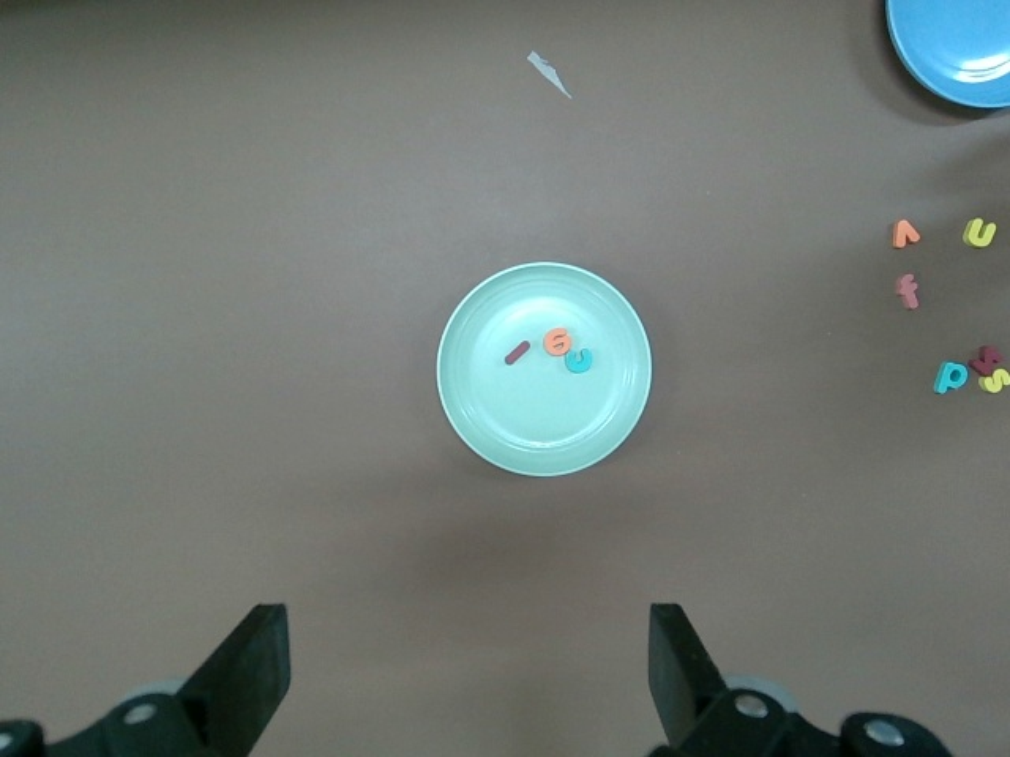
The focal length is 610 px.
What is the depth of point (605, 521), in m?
0.60
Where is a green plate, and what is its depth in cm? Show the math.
Pixel: (534, 417)
Edge pixels: (468, 444), (619, 294)
Span in pixels = √((619 - 468)² + (444 - 294)²) = 213 px
Actual span ≈ 19.6 cm
Depth = focal length · actual span / span in pixels = 610 · 19.6 / 213 = 56.1 cm
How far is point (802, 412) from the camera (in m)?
0.60
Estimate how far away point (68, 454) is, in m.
0.59
